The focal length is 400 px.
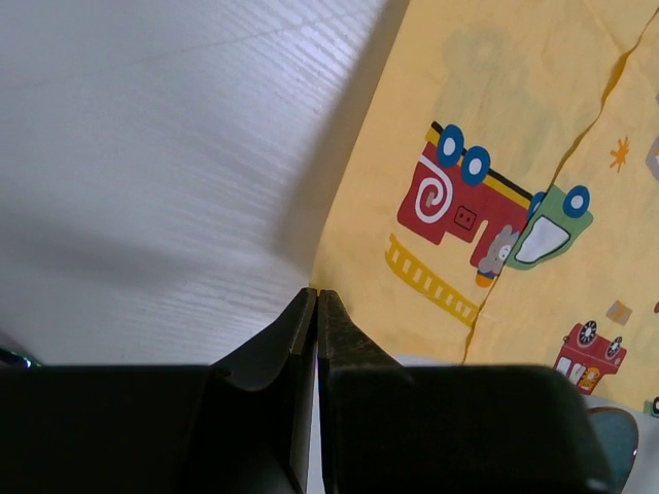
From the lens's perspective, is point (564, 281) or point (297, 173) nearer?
point (297, 173)

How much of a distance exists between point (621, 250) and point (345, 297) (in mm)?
199

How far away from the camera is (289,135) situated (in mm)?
151

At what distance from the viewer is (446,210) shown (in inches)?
7.50

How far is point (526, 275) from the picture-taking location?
23.1cm

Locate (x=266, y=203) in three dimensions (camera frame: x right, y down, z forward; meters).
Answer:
(-0.026, -0.019, 0.157)

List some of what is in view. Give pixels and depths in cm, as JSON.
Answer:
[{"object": "mat", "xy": [485, 154], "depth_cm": 18.7}]

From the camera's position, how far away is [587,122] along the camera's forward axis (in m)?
0.206

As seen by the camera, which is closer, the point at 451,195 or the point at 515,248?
the point at 451,195

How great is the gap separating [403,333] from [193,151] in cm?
13.4

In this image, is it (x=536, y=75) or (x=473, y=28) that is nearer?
(x=473, y=28)

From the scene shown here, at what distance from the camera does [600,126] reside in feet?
0.689

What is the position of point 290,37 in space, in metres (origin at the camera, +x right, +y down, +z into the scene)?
(-0.014, -0.074, 0.138)

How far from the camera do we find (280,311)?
0.583ft

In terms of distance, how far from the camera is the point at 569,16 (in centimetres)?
17.9

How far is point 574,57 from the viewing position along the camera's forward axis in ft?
0.616

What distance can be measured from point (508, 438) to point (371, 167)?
0.145 m

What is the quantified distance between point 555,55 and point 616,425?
32.6 centimetres
